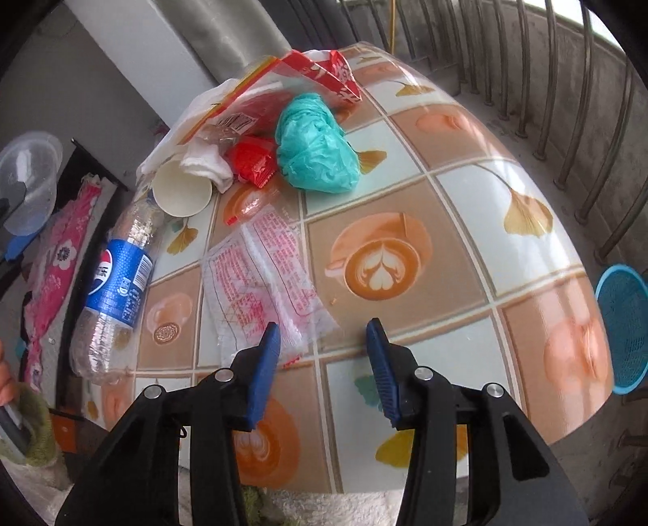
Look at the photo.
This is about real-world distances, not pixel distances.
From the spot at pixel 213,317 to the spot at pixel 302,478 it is 13 cm.
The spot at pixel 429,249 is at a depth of 13 cm.
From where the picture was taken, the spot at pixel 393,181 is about 17 cm away.
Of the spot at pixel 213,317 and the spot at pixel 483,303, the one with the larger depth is the spot at pixel 213,317.
